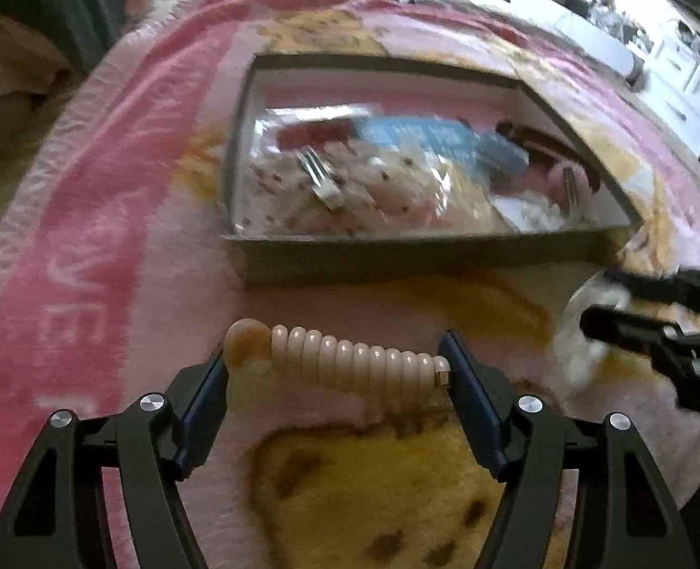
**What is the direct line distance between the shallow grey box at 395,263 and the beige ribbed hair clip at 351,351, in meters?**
0.071 m.

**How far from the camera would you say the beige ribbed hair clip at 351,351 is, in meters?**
0.106 m.

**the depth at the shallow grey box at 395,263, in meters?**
0.166 m.

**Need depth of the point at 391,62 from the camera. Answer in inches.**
10.9 in.

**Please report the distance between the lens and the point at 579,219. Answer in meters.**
0.224 m.

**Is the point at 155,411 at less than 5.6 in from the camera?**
Yes.

